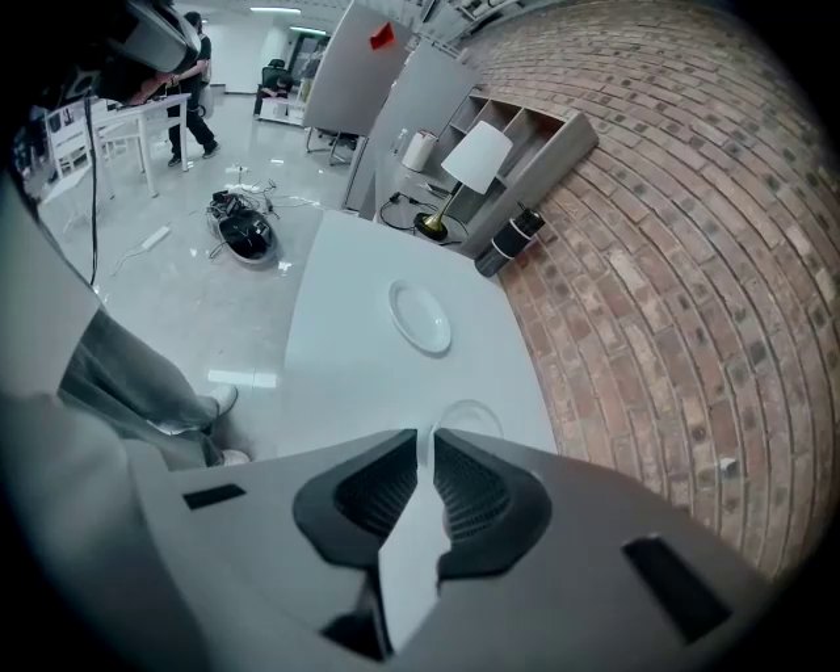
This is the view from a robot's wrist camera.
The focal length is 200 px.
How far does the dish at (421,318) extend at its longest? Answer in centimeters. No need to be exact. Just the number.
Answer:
18
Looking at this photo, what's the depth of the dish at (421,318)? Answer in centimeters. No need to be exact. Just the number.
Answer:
40
